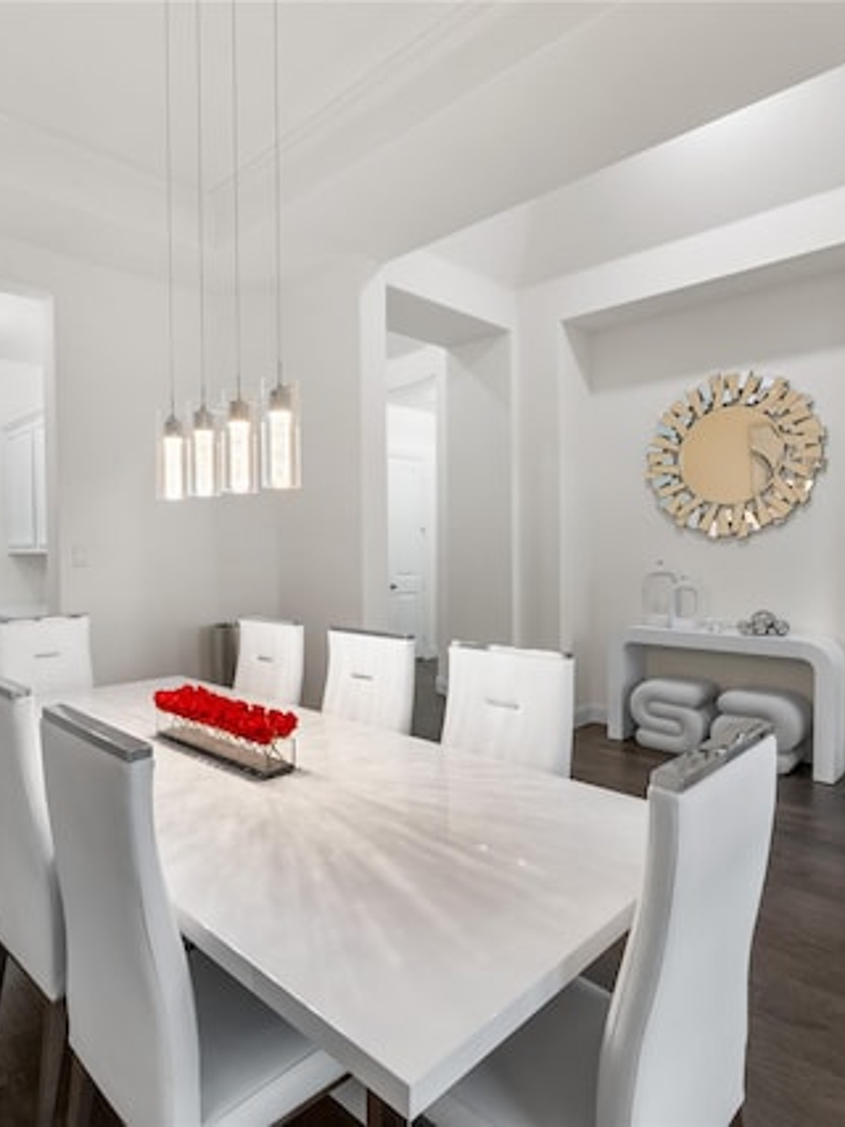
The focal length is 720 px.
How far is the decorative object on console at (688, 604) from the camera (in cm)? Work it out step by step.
Endpoints: (686, 577), (688, 631)
Actual span ≈ 32.4 cm
Apparent span = √((688 - 686)² + (631 - 577)²) = 54 px
Distance = focal length × actual span / apparent span = 720 × 32.4 / 54 = 432.0 cm
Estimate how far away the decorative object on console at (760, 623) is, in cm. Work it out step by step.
Endpoints: (736, 627), (790, 627)
Actual span ≈ 29.5 cm
Apparent span = 790 - 736 = 54 px
Distance = focal length × actual span / apparent span = 720 × 29.5 / 54 = 393.3 cm
